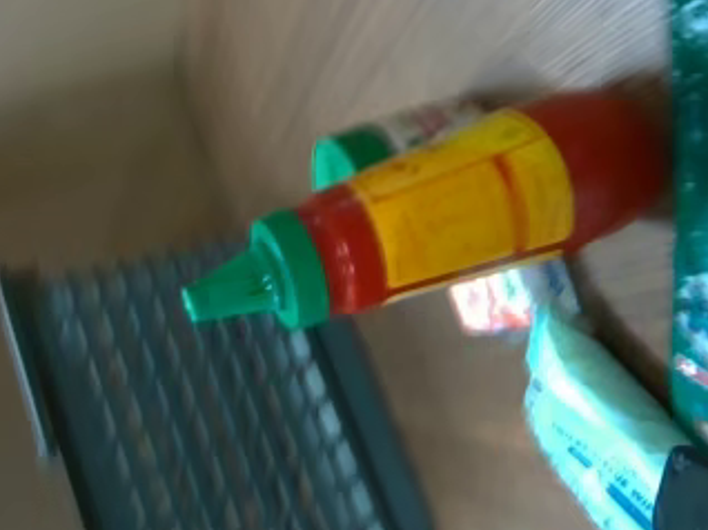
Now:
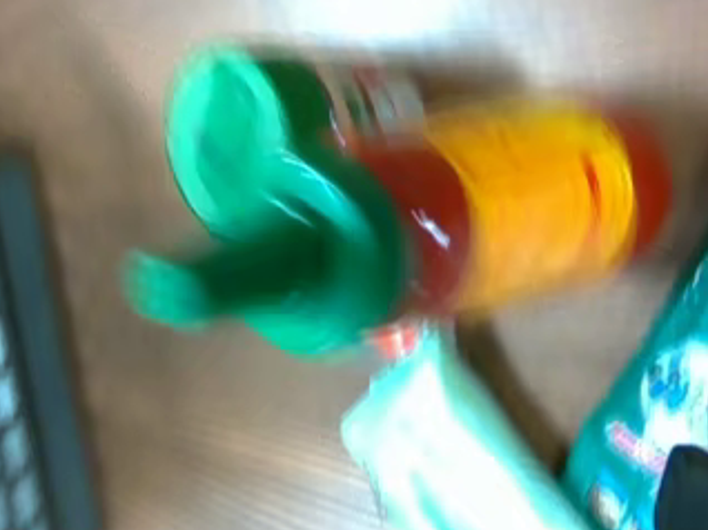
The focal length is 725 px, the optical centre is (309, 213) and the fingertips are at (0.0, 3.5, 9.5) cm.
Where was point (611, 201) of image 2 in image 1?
[534, 184]
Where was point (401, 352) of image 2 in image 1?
[527, 328]
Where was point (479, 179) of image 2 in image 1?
[386, 204]
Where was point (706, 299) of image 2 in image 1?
[695, 232]
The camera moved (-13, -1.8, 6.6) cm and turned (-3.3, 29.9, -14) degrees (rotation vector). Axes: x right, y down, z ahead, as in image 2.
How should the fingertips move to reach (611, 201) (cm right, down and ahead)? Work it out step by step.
Same point in image 1: (534, 184)
Lens distortion: small
Without the rotation = (534, 184) rotated by (3.3, -29.9, 14) degrees = (156, 150)
Disparity in x = 156 - 611 = -455 px
Pixels from centre = 156 - 309 = -153 px
Depth = (focal length * move right - pixels from centre * move ahead) / disparity = (725 * (-13) - (-153) * 6.6) / (-455) = (-9425 - (-1009.8)) / (-455) = -8415.2 / (-455) = 18.5 cm
Right of the camera = (x - centre x) * depth / focal length = (611 - 309) * 18.5 / 725 = 7.7 cm
Down from the camera = (y - centre y) * depth / focal length = (201 - 213) * 18.5 / 725 = -0.3 cm
From the fingertips = (right, down, depth) - fingertips = (7.7, -0.3, 18.5) - (0.0, 3.5, 9.5) = (7.7, -3.8, 9.0) cm
If I closed now, would that point be between the fingertips? no
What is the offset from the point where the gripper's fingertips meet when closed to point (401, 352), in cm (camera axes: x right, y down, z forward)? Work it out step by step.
Same point in image 1: (527, 328)
Lens distortion: small
Without the rotation = (527, 328) rotated by (3.3, -29.9, 14) degrees = (114, 286)
Disparity in x = 114 - 401 = -287 px
Pixels from centre = 114 - 309 = -195 px
Depth = (focal length * move right - pixels from centre * move ahead) / disparity = (725 * (-13) - (-195) * 6.6) / (-287) = (-9425 - (-1287)) / (-287) = -8138 / (-287) = 28.4 cm
Right of the camera = (x - centre x) * depth / focal length = (401 - 309) * 28.4 / 725 = 3.6 cm
Down from the camera = (y - centre y) * depth / focal length = (352 - 213) * 28.4 / 725 = 5.4 cm
From the fingertips = (right, down, depth) - fingertips = (3.6, 5.4, 28.4) - (0.0, 3.5, 9.5) = (3.6, 1.9, 18.9) cm
If I closed now, would that point be between the fingertips? no
